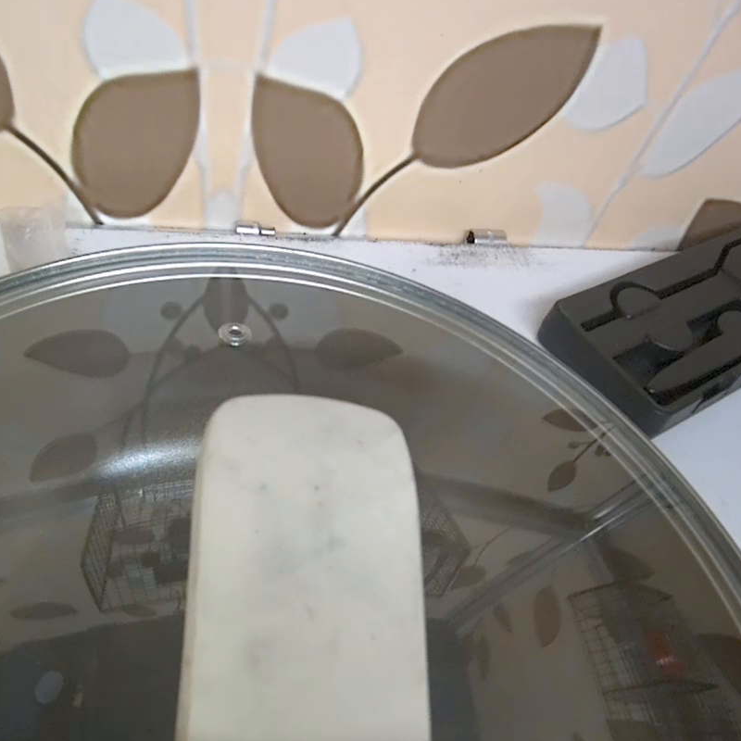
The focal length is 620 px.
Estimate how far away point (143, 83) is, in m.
0.350
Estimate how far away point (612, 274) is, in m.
0.437
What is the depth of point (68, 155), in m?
0.374
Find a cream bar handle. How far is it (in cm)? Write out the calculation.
Location: (304, 566)
Edge pixels: (178, 695), (429, 710)
Size in the image = √((429 − 178)² + (710 − 695)²) = 251 px
True size ≈ 3.8 cm
Depth = focal length × true size / size in the image = 620 × 3.8 / 251 = 9.4 cm
